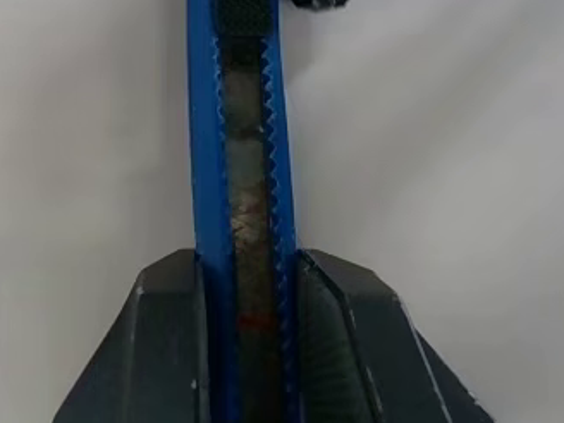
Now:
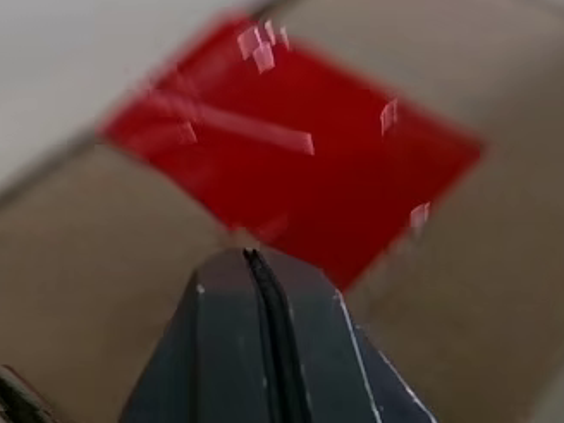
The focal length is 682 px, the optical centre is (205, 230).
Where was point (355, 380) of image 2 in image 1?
on the gripper
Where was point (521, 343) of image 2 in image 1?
out of view
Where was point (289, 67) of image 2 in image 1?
out of view
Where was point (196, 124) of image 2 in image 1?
out of view
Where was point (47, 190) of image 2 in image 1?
out of view
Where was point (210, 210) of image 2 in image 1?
out of view
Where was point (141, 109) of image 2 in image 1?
out of view
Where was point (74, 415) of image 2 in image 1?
out of view
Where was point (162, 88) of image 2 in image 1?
out of view
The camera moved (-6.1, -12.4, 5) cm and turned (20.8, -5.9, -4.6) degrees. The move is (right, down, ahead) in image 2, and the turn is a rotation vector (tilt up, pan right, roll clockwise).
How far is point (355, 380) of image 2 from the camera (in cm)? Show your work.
In image 1: it moves with the camera, so can't triangulate
Estimated depth ≈ 6.6 cm
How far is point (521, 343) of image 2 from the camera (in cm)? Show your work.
In image 1: out of view, so can't triangulate
Estimated depth ≈ 9.5 cm
